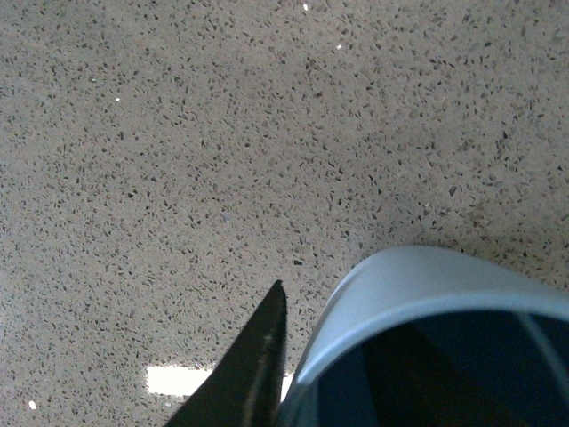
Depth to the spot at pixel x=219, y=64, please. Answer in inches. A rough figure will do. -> approx. 7 inches
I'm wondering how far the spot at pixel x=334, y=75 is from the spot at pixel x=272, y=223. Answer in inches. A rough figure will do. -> approx. 3 inches
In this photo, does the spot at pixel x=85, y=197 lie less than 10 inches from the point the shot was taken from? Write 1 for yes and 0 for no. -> 1
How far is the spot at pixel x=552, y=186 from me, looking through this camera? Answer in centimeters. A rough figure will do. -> approx. 14 centimeters
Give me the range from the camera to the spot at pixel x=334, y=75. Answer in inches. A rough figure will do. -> approx. 6 inches
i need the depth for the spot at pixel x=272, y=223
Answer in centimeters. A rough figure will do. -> approx. 17 centimeters
